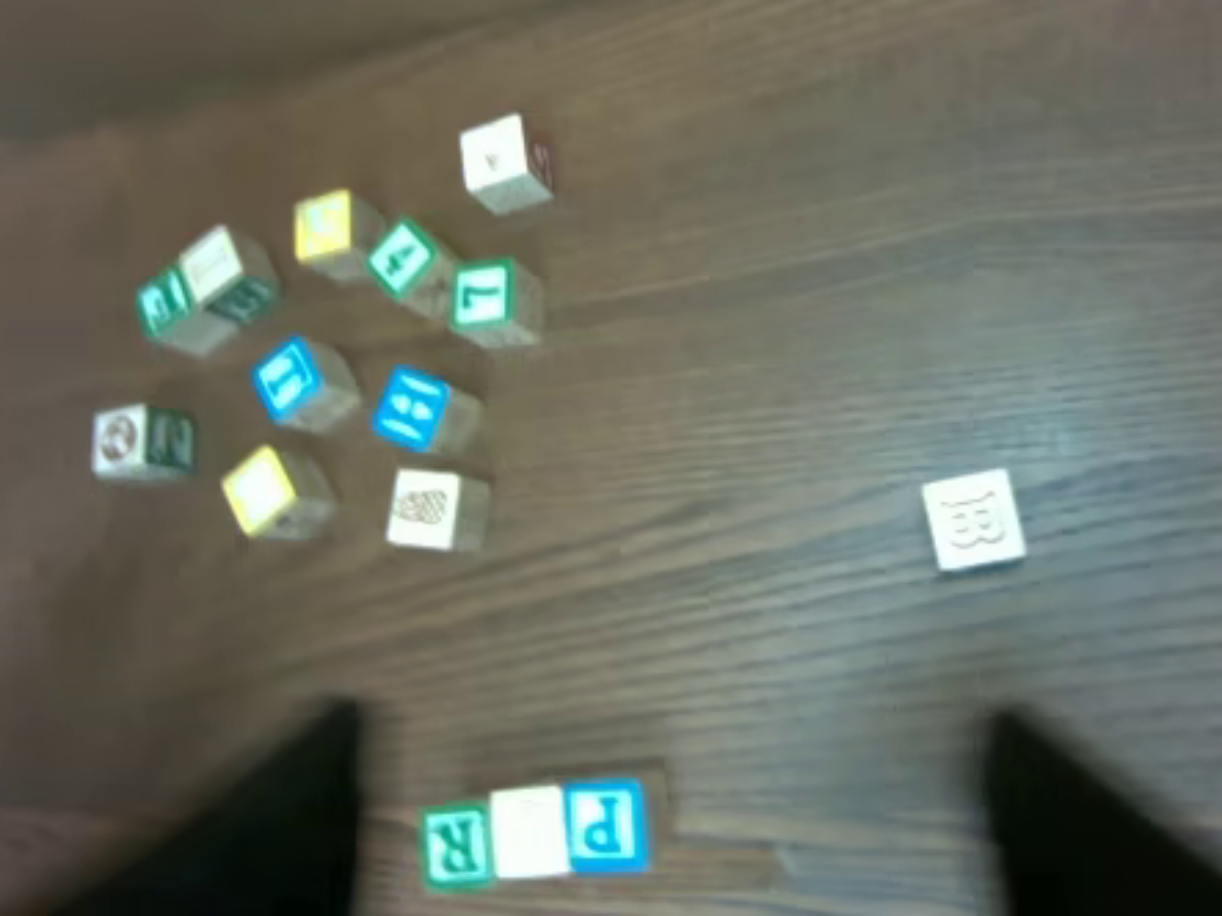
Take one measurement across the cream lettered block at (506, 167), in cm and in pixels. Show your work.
Real span: about 3.8 cm
Edge pixels: (492, 123), (520, 207)
Span in the image = sqrt((520 - 492)^2 + (207 - 123)^2) = 89 px
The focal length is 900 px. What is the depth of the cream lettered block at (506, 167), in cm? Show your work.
Distance = focal length * real span / span in the image = 900 * 3.8 / 89 = 38.4 cm
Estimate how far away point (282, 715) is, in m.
0.404
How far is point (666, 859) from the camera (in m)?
0.342
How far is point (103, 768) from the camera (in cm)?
42.5
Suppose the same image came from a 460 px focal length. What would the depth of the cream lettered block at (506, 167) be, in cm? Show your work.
Distance = focal length * real span / span in the image = 460 * 3.8 / 89 = 19.6 cm
